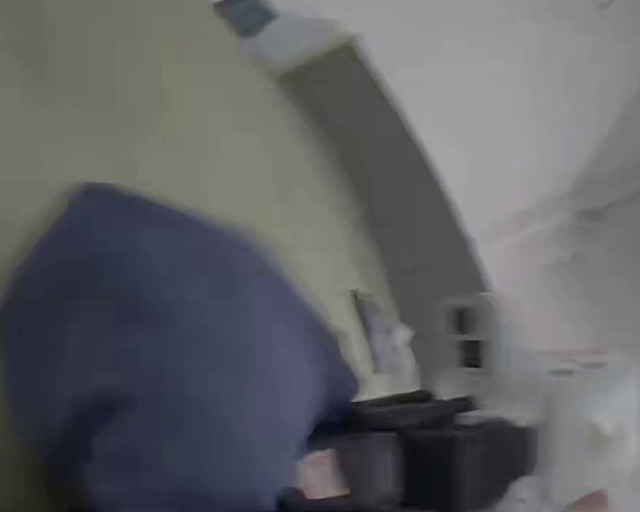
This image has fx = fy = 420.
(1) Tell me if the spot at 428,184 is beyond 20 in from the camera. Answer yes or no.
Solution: yes
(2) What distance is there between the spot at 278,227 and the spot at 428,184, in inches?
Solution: Looks like 34.8 in.
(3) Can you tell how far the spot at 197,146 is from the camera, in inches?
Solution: That's 11.4 in.
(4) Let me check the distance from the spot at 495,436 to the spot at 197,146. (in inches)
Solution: About 10.2 in.
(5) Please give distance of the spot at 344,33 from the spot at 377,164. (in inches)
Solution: About 22.3 in apart.
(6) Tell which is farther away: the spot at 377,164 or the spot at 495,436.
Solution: Probably the spot at 377,164.
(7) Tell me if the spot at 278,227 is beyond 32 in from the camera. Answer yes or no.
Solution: no
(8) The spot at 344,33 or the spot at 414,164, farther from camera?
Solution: The more distant is the spot at 344,33.
